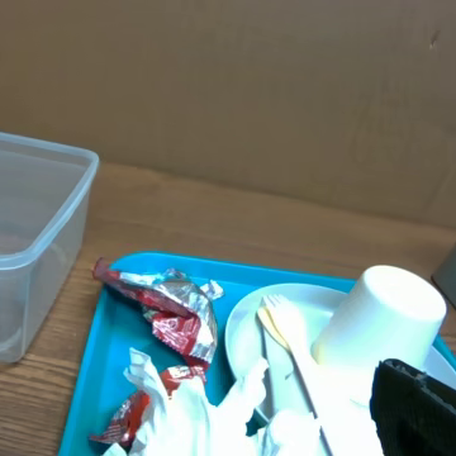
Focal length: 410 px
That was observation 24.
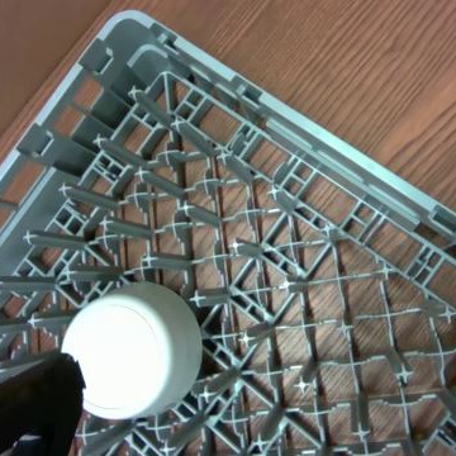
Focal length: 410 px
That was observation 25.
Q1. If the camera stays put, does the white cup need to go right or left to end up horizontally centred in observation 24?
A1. left

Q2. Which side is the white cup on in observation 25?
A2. left

